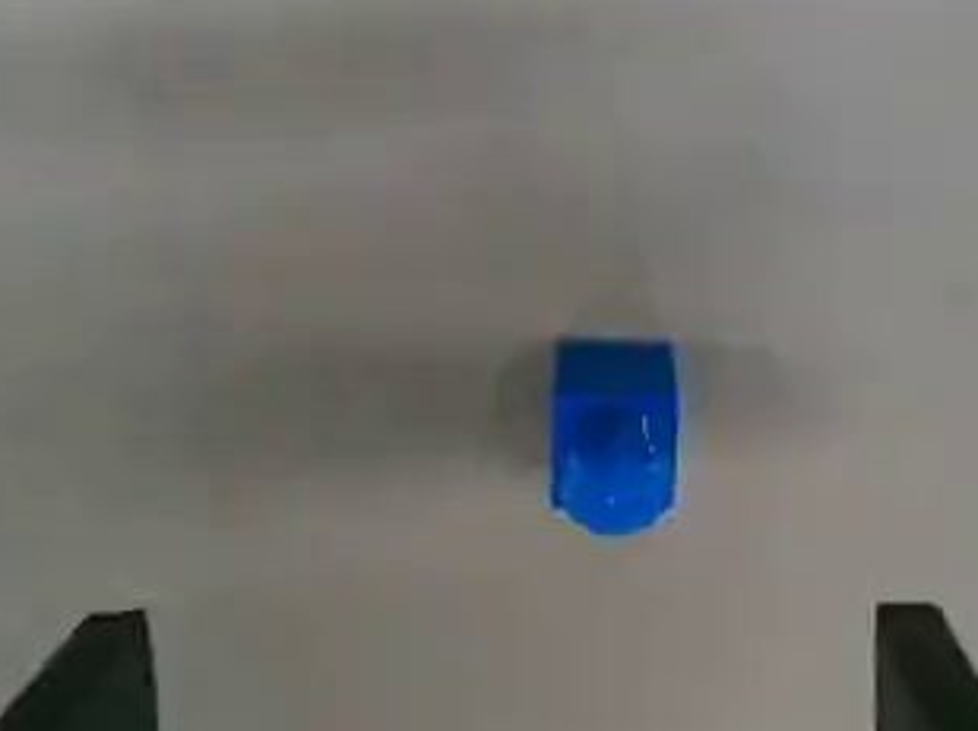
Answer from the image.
<question>Teleop here, how wide is the blue block at 612,384 so I can set the jaws (inches)?</question>
<answer>1.2 inches</answer>
<question>What depth would a depth sensor at the camera report for the blue block at 612,384 (inches)?</question>
<answer>11.8 inches</answer>
